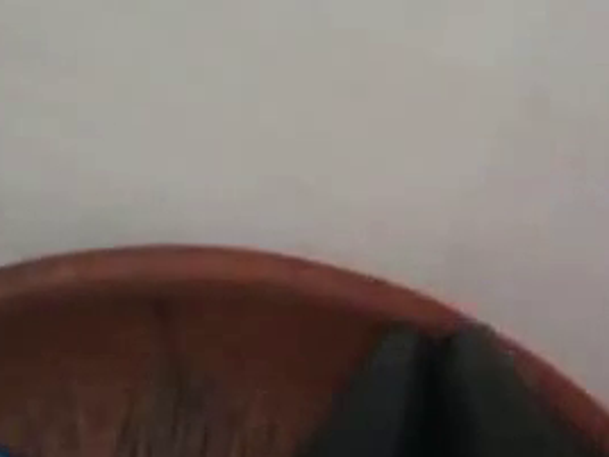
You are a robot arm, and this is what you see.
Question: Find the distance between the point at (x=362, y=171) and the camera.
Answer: 14.4 cm

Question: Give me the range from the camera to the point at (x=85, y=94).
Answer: 15.0 cm

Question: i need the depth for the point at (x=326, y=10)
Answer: 15.0 cm

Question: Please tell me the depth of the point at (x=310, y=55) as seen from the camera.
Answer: 14.9 cm

